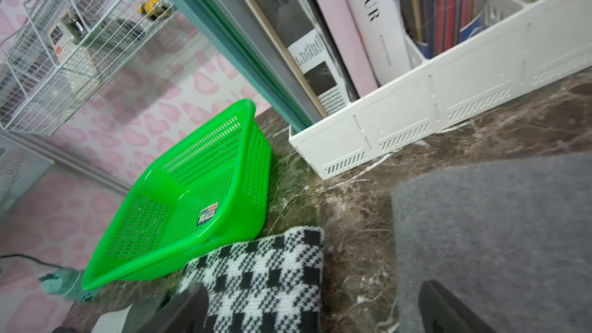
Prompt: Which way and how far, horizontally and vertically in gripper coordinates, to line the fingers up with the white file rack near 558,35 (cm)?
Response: Move 21.6 cm to the right and 10.1 cm up.

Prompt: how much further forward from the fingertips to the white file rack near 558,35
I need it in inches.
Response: The white file rack near 558,35 is 6.3 in ahead.

